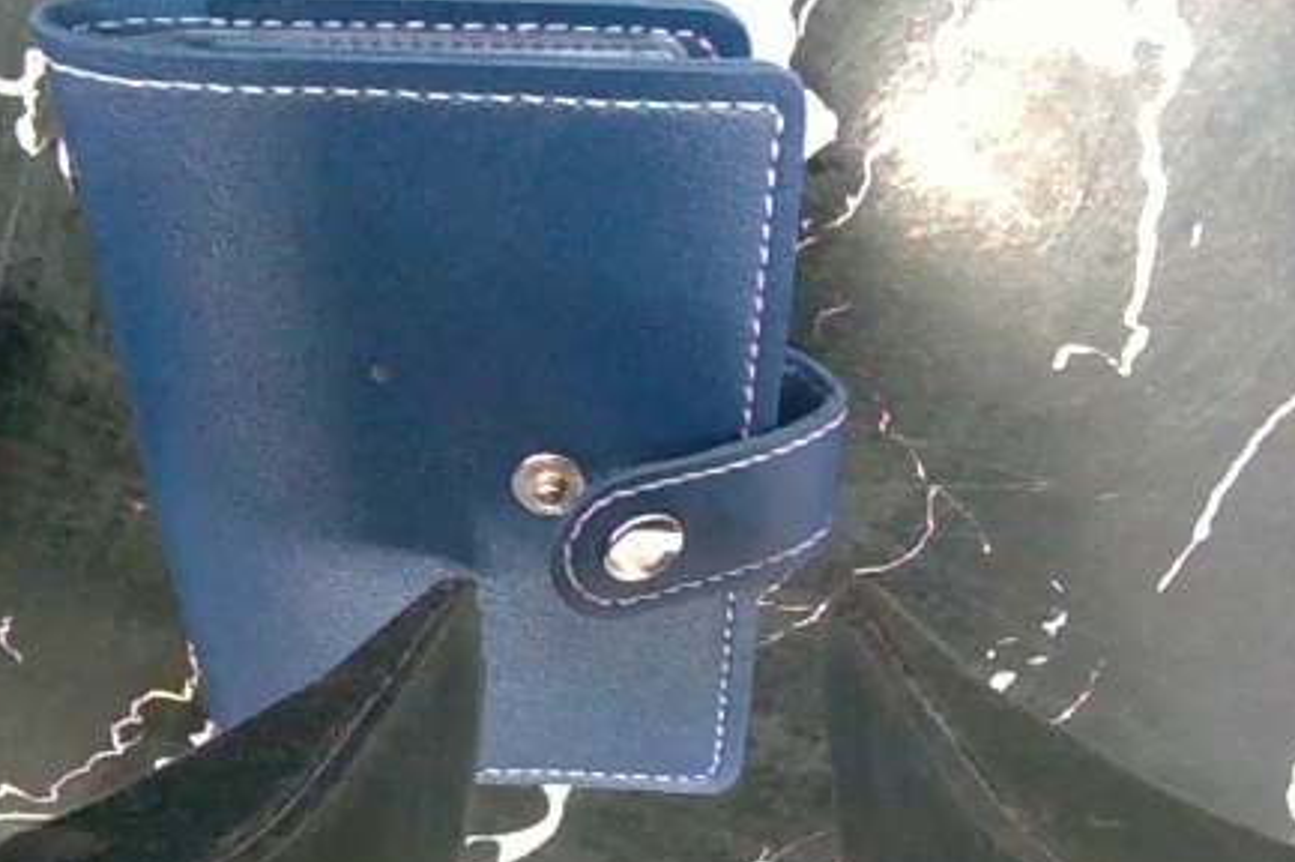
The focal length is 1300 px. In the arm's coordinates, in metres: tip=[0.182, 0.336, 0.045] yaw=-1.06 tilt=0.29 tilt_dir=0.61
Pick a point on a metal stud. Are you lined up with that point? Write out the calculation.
Metal stud: pixel (641, 552)
Spot straight below the gripper: (598, 587)
Gap right in the image ≈ 0.005 m
Gap up in the image ≈ 0.004 m
Image right, in the arm's axes = (cos(yaw), sin(yaw)) = (cos(-1.06), sin(-1.06)) = (0.489, -0.872)
Image up, in the arm's axes = (-sin(yaw), cos(yaw)) = (0.872, 0.489)
Move = gap right × image right + gap up × image up = 0.005 × (0.489, -0.872) + 0.004 × (0.872, 0.489) = (0.006, -0.002) m
Goal = tip + move = (0.182, 0.336) + (0.006, -0.002) = (0.188, 0.334) m
Distance to move = √(0.006² + (-0.002)²) = 0.006 m
Lined up (within 0.02 m)? 0.006 < 0.02, so yes
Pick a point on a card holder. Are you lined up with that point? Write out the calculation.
Card holder: pixel (438, 193)
Spot straight below the gripper: (598, 587)
Gap right in the image ≈ -0.016 m
Gap up in the image ≈ 0.045 m
Image right, in the arm's axes = (cos(yaw), sin(yaw)) = (cos(-1.06), sin(-1.06)) = (0.489, -0.872)
Image up, in the arm's axes = (-sin(yaw), cos(yaw)) = (0.872, 0.489)
Move = gap right × image right + gap up × image up = -0.016 × (0.489, -0.872) + 0.045 × (0.872, 0.489) = (0.031, 0.036) m
Goal = tip + move = (0.182, 0.336) + (0.031, 0.036) = (0.213, 0.372) m
Distance to move = √(0.031² + 0.036²) = 0.048 m
Lined up (within 0.02 m)? 0.048 ≥ 0.02, so no
